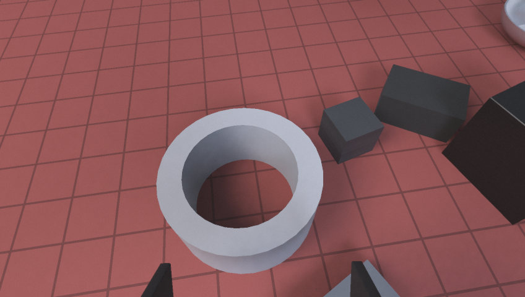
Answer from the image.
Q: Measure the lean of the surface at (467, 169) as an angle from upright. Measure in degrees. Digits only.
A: 0
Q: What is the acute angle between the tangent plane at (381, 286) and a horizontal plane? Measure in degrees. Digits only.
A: 0
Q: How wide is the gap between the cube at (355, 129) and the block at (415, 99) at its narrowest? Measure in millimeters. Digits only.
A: 20
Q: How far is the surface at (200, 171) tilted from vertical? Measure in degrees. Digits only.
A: 0
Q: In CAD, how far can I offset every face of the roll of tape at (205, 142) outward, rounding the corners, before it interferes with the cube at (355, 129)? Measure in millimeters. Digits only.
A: 29
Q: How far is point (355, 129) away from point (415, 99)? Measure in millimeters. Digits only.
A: 63
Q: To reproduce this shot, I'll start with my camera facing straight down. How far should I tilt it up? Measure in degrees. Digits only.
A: 33
